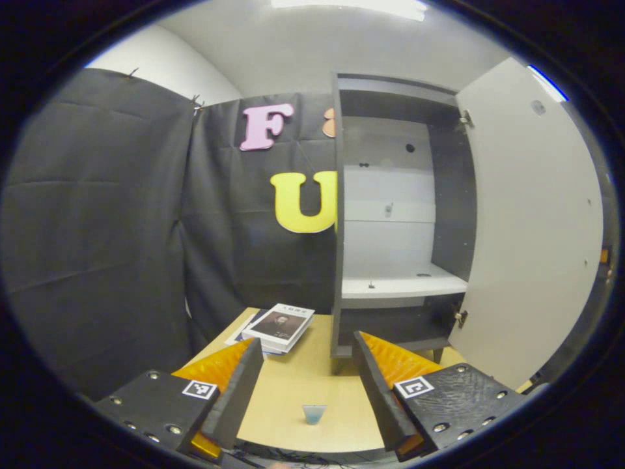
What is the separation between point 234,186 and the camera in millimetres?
1011

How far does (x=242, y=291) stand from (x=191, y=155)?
0.93m

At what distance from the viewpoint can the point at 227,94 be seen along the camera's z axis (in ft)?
7.02

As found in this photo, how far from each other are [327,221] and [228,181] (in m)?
0.58

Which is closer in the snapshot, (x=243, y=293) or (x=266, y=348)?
(x=266, y=348)

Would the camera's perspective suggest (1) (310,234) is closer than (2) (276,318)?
No

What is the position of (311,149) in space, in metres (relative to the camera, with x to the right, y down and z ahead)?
(-0.002, -0.507, 1.009)

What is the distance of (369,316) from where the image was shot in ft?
2.23

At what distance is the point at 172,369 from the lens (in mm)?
691

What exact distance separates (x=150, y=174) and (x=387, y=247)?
45.32 inches

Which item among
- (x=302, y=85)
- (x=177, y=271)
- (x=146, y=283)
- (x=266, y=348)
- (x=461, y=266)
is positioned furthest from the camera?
(x=302, y=85)

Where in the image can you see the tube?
(313, 413)

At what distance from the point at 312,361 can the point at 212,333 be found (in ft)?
2.51

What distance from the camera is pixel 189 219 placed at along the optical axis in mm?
982

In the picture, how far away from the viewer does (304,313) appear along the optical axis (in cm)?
76.8

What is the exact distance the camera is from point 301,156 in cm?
100.8

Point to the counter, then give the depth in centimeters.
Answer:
(306, 377), 51.6 centimeters

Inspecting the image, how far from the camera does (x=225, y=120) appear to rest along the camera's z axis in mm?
1012

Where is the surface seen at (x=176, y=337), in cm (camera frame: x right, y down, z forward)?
(-71.9, 62.5, 79.9)
